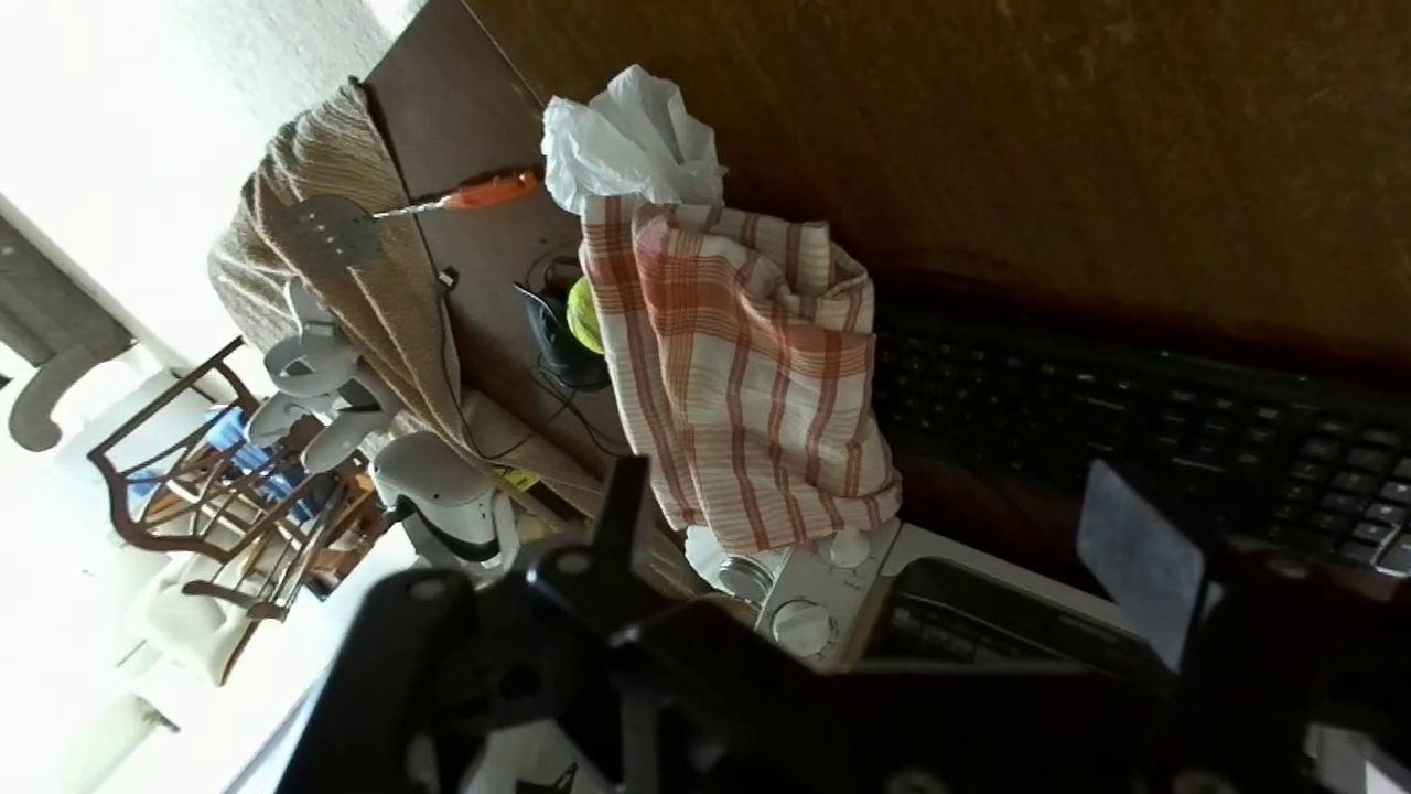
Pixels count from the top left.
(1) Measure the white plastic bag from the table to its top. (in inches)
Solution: 1.1 inches
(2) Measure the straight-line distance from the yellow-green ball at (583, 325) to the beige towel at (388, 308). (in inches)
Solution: 11.7 inches
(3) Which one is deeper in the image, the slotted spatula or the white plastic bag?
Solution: the slotted spatula
